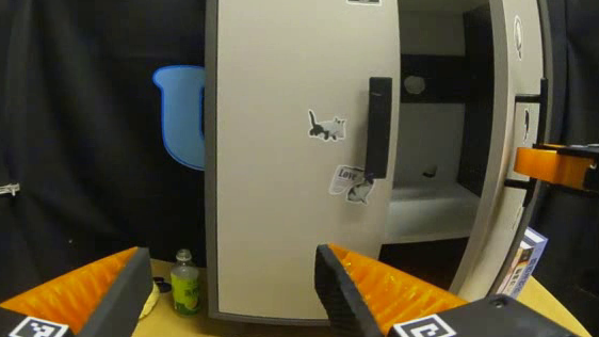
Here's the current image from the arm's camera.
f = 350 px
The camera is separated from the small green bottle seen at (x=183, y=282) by 72.4 cm.
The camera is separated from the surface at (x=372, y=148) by 44.0 cm.
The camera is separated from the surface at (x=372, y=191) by 50.1 cm.
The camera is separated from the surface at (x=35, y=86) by 75.3 cm.
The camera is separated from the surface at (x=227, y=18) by 41.8 cm.
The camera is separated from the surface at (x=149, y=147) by 88.4 cm.
